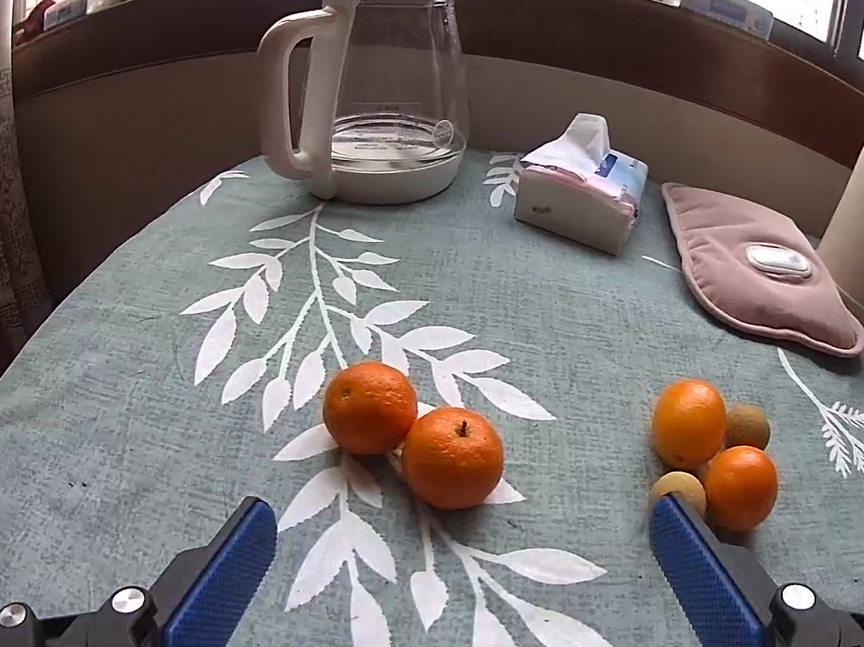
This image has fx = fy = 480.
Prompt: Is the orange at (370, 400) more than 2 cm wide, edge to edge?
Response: Yes.

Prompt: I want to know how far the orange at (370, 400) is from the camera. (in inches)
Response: 7.1 in.

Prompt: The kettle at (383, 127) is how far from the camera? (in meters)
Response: 0.357 m.

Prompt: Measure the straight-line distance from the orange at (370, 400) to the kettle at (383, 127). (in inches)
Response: 10.8 in.

